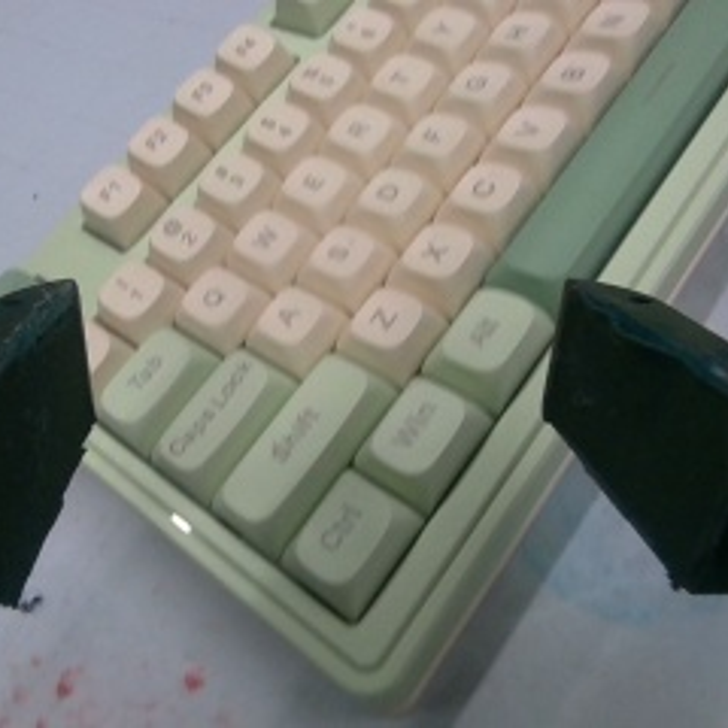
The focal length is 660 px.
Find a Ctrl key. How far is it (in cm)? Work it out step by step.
Pixel: (359, 532)
Edge pixels: (316, 593), (385, 494)
Size in pixels = √((385 - 316)² + (593 - 494)²) = 121 px
Physical size ≈ 2.1 cm
Depth = focal length · physical size / size in pixels = 660 · 2.1 / 121 = 11.5 cm
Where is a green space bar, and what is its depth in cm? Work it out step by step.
Pixel: (568, 238)
Edge pixels: (601, 118), (670, 169)
Size in pixels = √((670 - 601)² + (169 - 118)²) = 86 px
Physical size ≈ 1.8 cm
Depth = focal length · physical size / size in pixels = 660 · 1.8 / 86 = 13.8 cm
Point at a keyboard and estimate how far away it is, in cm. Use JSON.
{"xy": [417, 159], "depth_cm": 15.4}
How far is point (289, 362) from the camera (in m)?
0.140
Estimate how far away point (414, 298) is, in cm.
13.5
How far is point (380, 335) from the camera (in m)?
0.133
